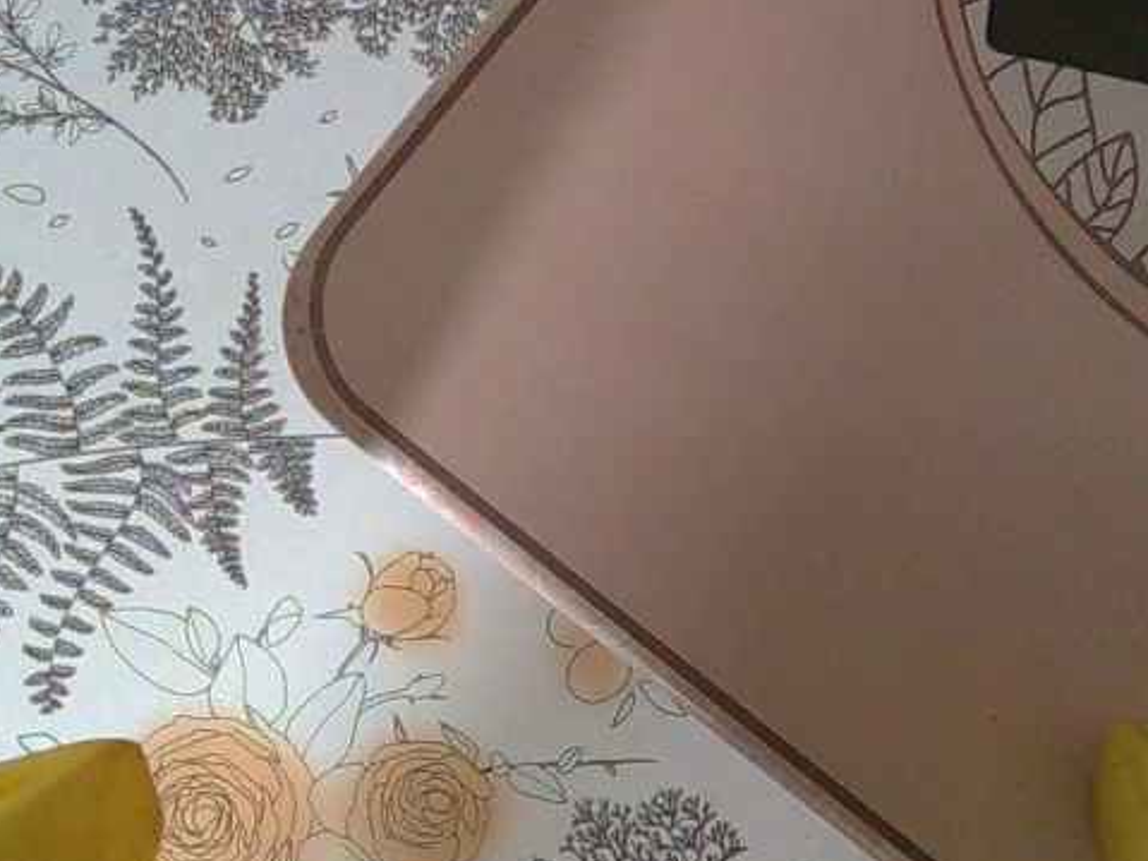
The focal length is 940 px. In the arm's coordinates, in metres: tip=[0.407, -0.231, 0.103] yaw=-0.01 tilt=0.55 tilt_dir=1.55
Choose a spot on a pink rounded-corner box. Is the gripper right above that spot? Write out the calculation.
Pink rounded-corner box: pixel (787, 461)
Where the gripper would land: (616, 662)
Gap right in the picture: about 0.018 m
Gap up in the picture: about 0.031 m
Picture right, in the arm's axes = (cos(yaw), sin(yaw)) = (cos(-0.01), sin(-0.01)) = (1.000, -0.010)
Picture up, in the arm's axes = (-sin(yaw), cos(yaw)) = (0.010, 1.000)
Move = gap right * picture right + gap up * picture up = 0.018 * (1.000, -0.010) + 0.031 * (0.010, 1.000) = (0.018, 0.031) m
Target = tip + move = (0.407, -0.231) + (0.018, 0.031) = (0.425, -0.200) m
Distance to move = sqrt(0.018^2 + 0.031^2) = 0.036 m
Lined up (within 0.02 m)? 0.036 >= 0.02, so no
